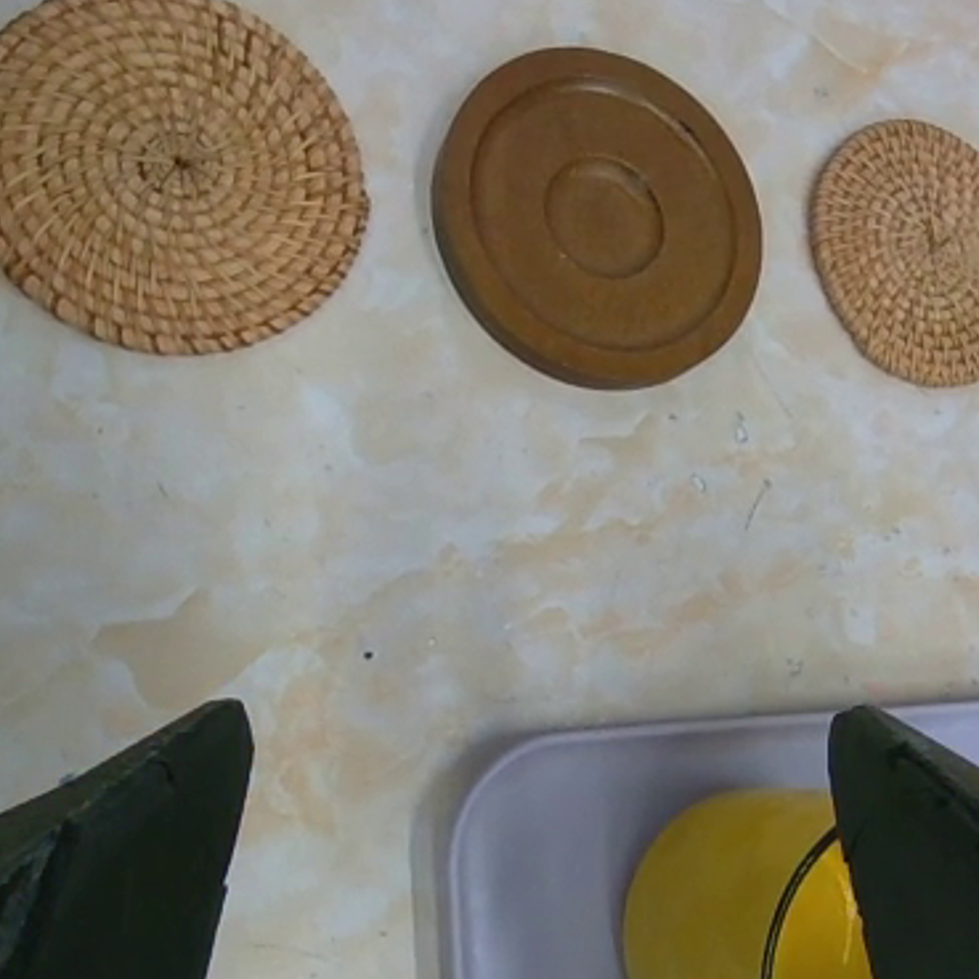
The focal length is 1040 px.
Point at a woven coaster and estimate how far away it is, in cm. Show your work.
Position in the image: (157, 157)
Edges: (11, 22), (304, 315)
Size in pixels = √((304 - 11)² + (315 - 22)²) = 414 px
Real size ≈ 10.8 cm
Depth = focal length · real size / size in pixels = 1040 · 10.8 / 414 = 27.1 cm
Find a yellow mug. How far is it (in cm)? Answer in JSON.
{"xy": [741, 940], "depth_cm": 24.0}
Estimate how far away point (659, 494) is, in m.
0.33
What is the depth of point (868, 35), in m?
0.38
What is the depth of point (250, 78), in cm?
29.6
